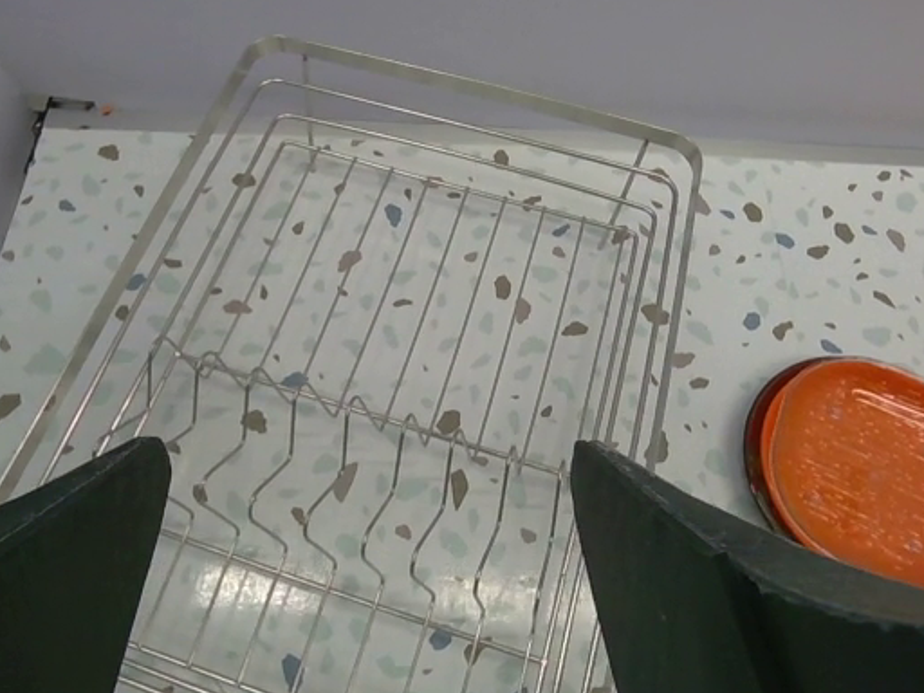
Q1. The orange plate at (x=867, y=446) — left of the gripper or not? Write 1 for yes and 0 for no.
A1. 0

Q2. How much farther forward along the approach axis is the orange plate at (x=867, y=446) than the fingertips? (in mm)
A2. About 167 mm, forward only.

